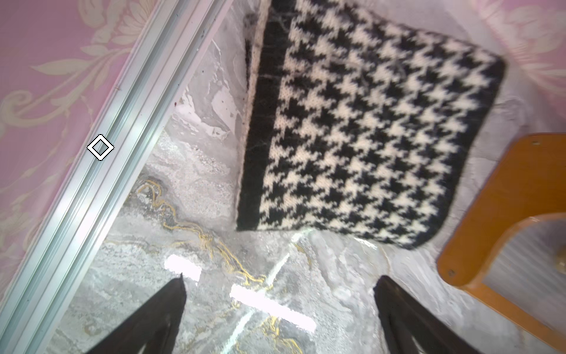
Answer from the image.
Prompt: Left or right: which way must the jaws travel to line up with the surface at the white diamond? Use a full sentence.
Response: Relative to my fingers, the surface at the white diamond is on my left.

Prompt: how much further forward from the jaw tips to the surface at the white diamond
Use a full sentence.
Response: To be level with the surface at the white diamond, the gripper must still advance 0.103 metres.

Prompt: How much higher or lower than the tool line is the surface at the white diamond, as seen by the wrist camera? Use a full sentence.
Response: Relative to where the jaws point in the wrist view, the surface at the white diamond is 0.029 metres up.

